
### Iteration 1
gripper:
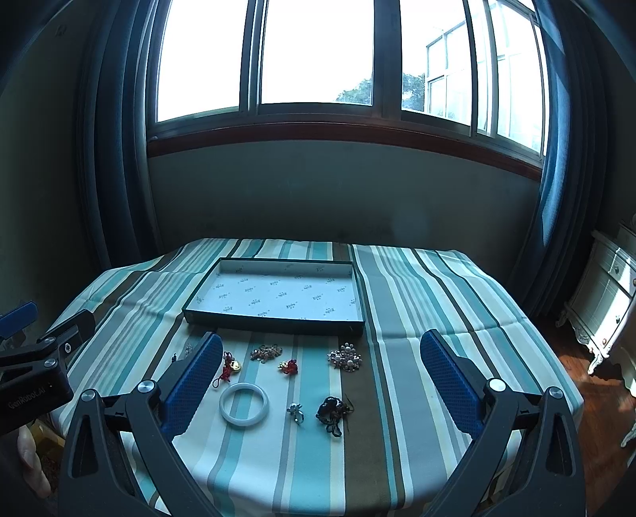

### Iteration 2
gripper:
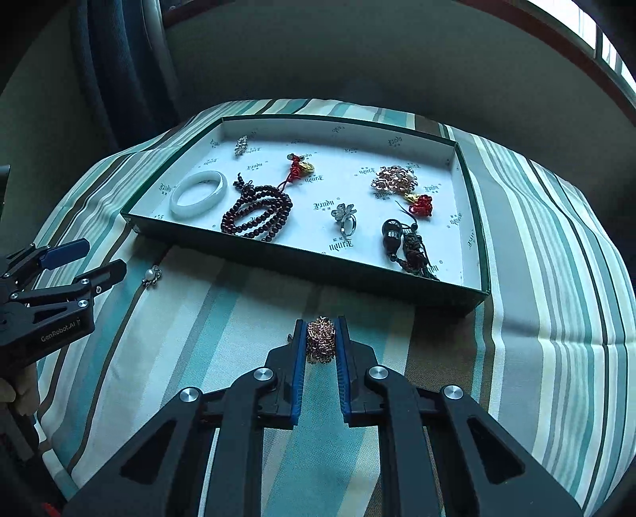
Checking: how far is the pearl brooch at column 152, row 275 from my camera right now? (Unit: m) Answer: 0.172 metres
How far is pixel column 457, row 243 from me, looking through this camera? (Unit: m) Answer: 0.189 metres
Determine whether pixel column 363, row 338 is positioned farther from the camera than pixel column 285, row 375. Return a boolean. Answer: True
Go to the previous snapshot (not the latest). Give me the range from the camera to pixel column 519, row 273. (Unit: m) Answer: 1.012 metres
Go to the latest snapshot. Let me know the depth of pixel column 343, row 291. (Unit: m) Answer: 0.169 metres
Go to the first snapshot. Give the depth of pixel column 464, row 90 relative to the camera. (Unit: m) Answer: 0.785 metres
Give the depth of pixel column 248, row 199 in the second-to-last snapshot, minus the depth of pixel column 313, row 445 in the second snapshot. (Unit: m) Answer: 0.817 metres
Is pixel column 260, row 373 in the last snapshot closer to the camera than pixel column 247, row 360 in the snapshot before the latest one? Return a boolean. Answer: True
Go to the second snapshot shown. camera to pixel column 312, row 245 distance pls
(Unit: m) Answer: 0.191 metres
